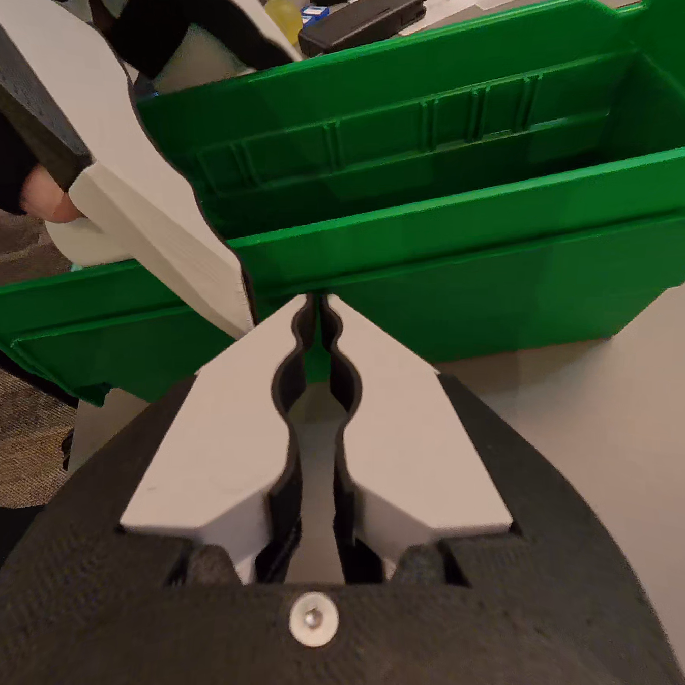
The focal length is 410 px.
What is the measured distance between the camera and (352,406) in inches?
4.02

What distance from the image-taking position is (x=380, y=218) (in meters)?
0.12

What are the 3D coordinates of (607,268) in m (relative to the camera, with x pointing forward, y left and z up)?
(0.160, -0.099, 0.028)

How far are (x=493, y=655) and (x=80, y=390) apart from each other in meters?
0.21

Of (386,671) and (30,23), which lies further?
(30,23)

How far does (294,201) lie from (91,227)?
0.12m

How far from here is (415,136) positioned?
0.20m

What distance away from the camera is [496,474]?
74mm

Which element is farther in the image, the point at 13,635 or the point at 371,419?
the point at 371,419

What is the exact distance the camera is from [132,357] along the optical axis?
0.570 ft

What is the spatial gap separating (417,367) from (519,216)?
67 millimetres

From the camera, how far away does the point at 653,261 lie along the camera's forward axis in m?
0.16

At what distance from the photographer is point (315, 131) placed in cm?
19.3

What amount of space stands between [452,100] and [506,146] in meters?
0.04

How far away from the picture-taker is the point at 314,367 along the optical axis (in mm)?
218

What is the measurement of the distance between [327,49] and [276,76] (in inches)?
11.18

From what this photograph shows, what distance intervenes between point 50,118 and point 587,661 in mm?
131

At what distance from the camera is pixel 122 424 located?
243mm

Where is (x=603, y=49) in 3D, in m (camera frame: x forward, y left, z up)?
(0.183, -0.113, 0.128)

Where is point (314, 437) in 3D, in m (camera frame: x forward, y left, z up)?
(0.225, 0.016, -0.052)
